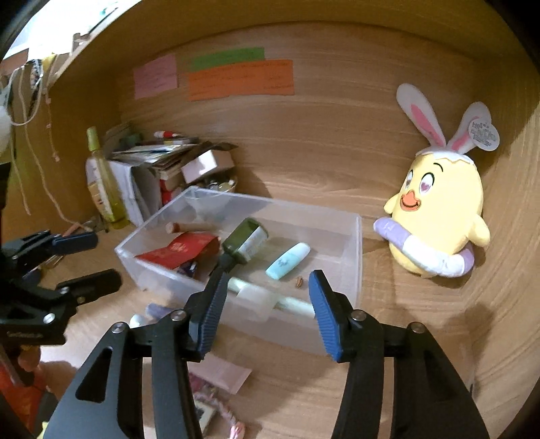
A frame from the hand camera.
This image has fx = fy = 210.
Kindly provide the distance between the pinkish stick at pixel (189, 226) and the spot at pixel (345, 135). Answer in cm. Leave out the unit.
28.5
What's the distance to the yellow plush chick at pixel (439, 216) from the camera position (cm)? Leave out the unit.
17.7
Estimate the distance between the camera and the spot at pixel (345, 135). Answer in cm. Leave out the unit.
30.2
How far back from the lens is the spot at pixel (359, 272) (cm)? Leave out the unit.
17.1
